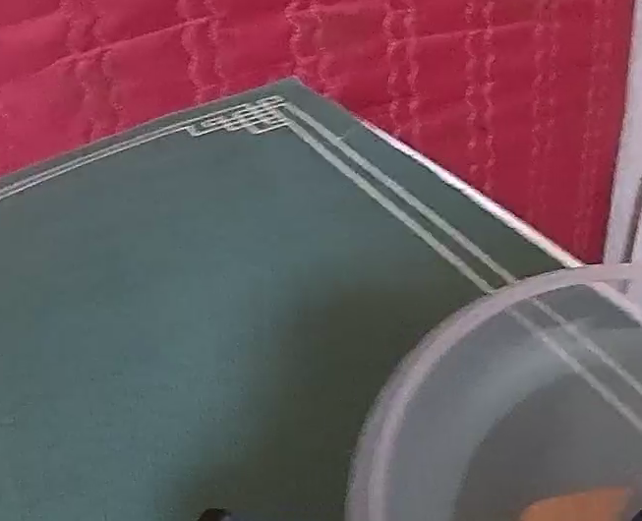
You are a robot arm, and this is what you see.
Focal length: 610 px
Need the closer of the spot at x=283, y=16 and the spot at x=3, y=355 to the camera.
The spot at x=3, y=355

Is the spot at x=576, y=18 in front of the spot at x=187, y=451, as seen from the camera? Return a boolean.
False

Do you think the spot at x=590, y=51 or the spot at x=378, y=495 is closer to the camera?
The spot at x=378, y=495

